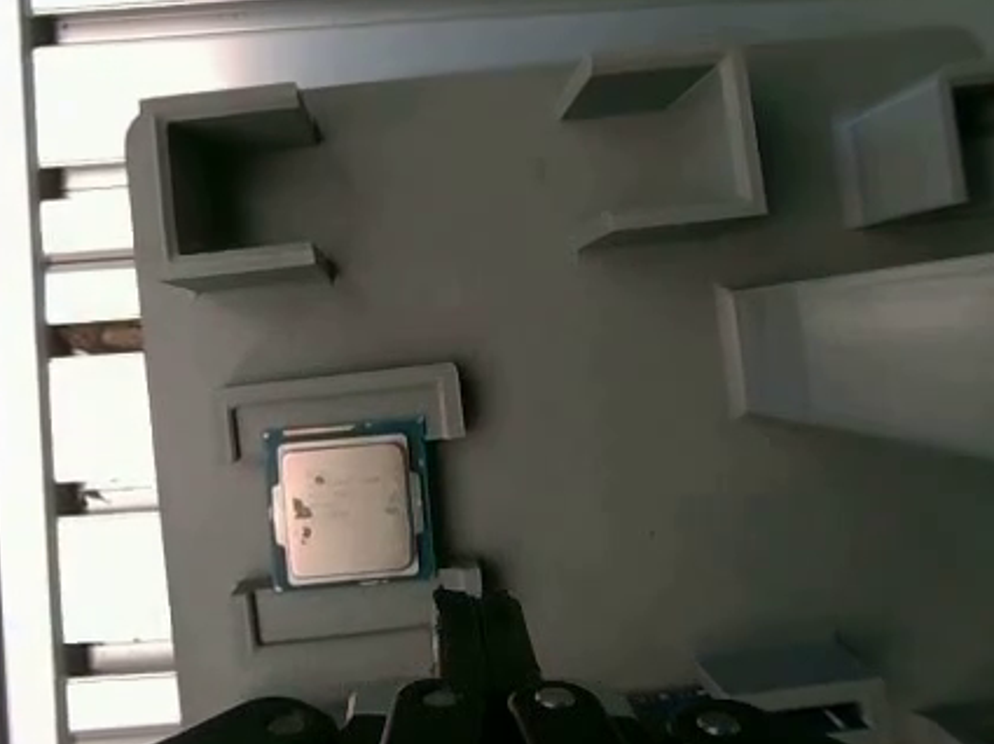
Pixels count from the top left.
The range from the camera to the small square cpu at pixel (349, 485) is 21 centimeters.
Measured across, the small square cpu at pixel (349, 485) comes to 4 centimeters.
